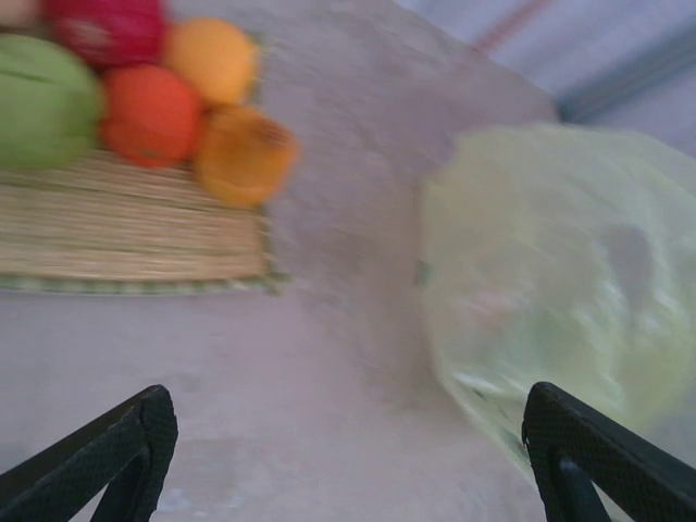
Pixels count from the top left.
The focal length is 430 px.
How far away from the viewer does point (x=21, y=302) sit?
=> around 22.5 cm
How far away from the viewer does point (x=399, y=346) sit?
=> around 38.3 cm
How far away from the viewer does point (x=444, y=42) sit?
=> around 60.0 cm
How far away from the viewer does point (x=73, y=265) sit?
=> around 23.6 cm
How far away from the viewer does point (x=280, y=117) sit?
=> around 37.4 cm
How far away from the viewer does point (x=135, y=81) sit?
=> around 23.8 cm
